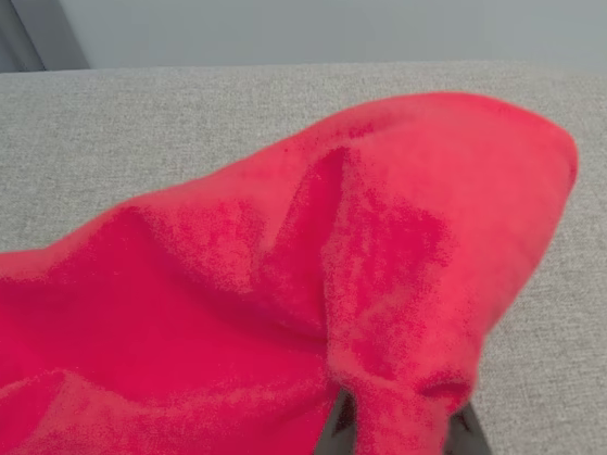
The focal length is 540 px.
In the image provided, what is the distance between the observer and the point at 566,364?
0.192 metres

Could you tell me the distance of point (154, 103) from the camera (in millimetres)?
302

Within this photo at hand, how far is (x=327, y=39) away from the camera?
1.933ft

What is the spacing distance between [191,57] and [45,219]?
0.402 m

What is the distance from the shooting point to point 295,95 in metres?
0.299

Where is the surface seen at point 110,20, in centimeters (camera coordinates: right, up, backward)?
(-18.8, 20.5, -57.2)

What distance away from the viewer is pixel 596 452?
0.568 feet

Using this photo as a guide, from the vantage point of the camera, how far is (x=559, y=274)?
0.213 m

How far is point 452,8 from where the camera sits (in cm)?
55.6

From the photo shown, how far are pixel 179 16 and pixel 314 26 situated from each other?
0.134m

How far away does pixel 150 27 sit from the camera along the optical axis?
0.578 meters

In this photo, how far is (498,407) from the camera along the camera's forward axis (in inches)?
7.27

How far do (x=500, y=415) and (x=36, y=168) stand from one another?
23.5cm

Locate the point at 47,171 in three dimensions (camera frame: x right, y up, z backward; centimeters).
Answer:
(-11.8, 2.6, -27.1)

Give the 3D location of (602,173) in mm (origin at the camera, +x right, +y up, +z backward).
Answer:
(146, 27, -245)
